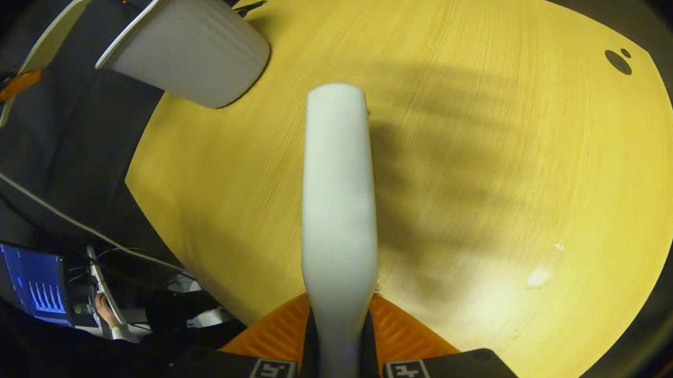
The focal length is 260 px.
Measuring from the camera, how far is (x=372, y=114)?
259 mm

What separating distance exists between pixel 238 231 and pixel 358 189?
255 millimetres

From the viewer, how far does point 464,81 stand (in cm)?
22.1

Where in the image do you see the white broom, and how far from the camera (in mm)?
[339,191], 103 mm

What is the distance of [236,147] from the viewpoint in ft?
1.089

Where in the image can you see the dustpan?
(53, 40)

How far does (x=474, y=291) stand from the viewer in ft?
0.631

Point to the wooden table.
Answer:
(502, 159)

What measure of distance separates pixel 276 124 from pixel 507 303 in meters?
0.348

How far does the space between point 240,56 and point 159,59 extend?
0.390ft

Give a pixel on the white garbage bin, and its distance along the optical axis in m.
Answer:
[192, 52], 0.228 m

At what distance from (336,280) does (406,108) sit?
21.5cm

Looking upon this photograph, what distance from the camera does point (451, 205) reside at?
215mm

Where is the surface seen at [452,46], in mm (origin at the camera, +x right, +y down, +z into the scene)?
(136, -189, 228)

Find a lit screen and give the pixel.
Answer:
[33, 282]

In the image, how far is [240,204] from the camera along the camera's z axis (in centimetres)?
31.4

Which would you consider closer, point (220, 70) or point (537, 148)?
point (537, 148)

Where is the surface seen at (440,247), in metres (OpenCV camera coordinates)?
(0.095, 0.061, 0.214)

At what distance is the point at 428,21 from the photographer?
243 millimetres

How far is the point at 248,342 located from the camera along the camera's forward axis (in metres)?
0.082

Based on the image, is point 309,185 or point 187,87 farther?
point 187,87
